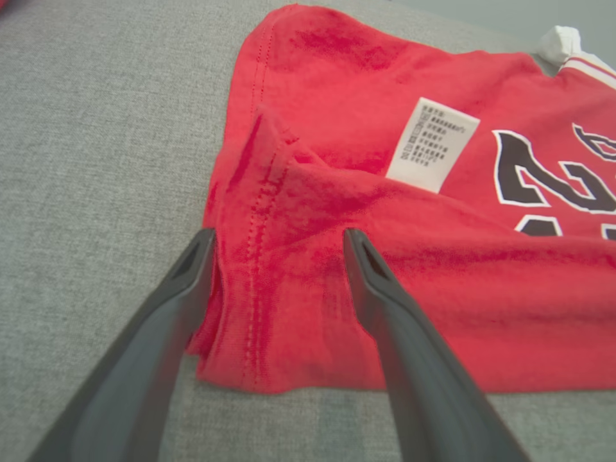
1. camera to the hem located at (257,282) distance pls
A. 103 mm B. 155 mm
A
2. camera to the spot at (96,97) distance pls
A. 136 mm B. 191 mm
A
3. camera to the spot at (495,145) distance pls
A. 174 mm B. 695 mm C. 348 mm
A
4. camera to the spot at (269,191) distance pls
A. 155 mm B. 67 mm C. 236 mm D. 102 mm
D
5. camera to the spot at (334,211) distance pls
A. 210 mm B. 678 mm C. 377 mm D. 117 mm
D
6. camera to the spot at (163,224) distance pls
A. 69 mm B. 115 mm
B
